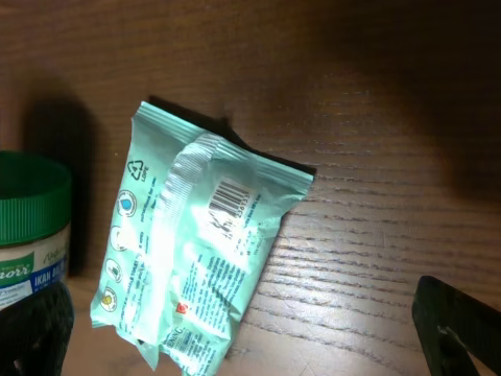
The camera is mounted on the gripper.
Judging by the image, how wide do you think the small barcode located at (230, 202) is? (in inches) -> 0.6 in
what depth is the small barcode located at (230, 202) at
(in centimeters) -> 14.0 cm
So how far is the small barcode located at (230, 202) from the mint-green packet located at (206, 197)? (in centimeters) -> 1.1 cm
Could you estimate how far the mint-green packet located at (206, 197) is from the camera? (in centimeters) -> 14.3 cm
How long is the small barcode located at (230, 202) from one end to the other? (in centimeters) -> 2.1 cm
